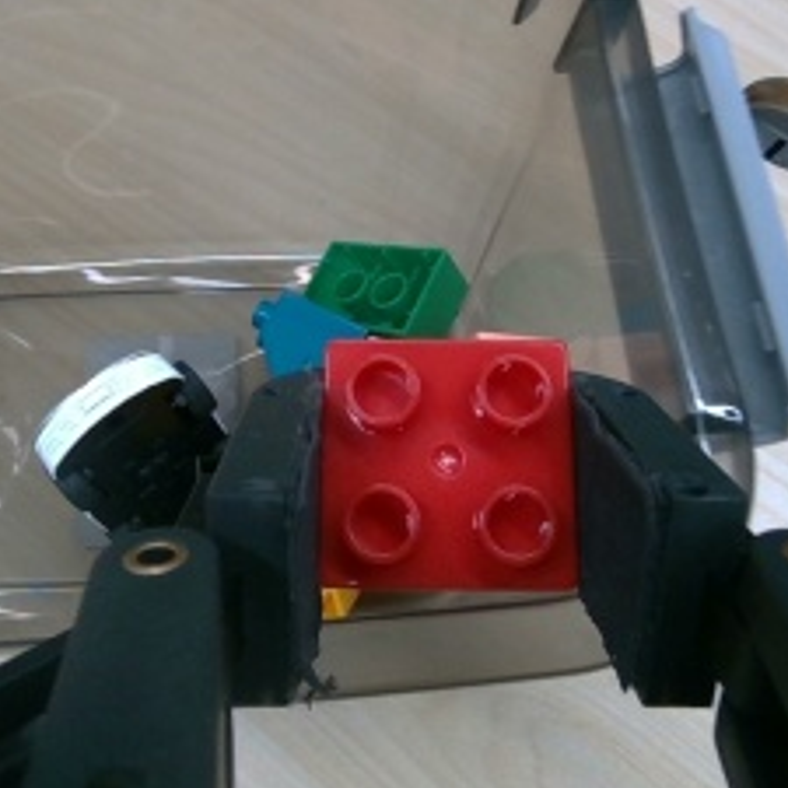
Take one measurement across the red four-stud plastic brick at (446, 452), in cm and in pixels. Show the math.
Physical size ≈ 3.2 cm
Opposite edges: (444, 341), (449, 590)
Size in the image = √((449 - 444)² + (590 - 341)²) = 249 px
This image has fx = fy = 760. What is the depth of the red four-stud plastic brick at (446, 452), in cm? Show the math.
Distance = focal length · physical size / size in the image = 760 · 3.2 / 249 = 9.8 cm
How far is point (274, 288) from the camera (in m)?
0.268
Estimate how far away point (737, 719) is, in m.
0.069
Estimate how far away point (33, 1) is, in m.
0.317
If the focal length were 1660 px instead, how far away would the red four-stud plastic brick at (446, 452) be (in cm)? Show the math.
Distance = focal length · physical size / size in the image = 1660 · 3.2 / 249 = 21.3 cm
